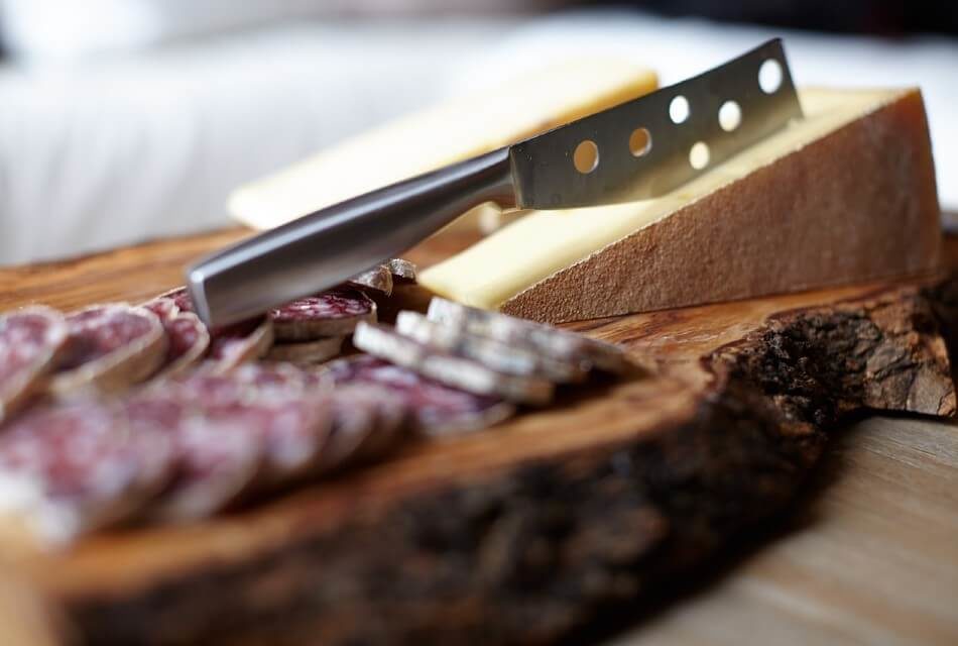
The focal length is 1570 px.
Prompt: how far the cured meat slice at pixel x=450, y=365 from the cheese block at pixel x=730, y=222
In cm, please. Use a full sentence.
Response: The distance of the cured meat slice at pixel x=450, y=365 from the cheese block at pixel x=730, y=222 is about 16.6 cm.

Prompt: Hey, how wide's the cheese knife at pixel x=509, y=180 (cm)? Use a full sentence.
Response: For the cheese knife at pixel x=509, y=180, the width is 4.4 cm.

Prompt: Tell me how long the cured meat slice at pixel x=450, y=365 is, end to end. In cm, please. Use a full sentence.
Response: The longest side of the cured meat slice at pixel x=450, y=365 is approximately 5.5 cm.

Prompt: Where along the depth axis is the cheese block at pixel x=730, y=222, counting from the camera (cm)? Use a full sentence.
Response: From the lens, the cheese block at pixel x=730, y=222 is about 54.6 cm away.

